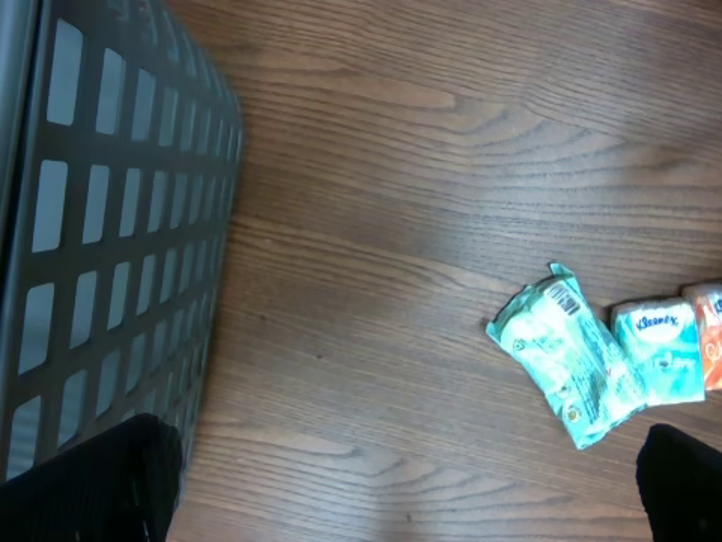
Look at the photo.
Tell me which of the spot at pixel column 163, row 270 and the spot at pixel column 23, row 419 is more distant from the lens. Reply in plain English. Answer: The spot at pixel column 163, row 270 is further.
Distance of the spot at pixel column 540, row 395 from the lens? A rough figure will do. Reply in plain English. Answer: About 38cm from the camera.
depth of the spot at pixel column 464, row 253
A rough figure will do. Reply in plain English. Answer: It's about 37cm away.
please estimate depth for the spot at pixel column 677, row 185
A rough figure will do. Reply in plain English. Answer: Roughly 34cm.
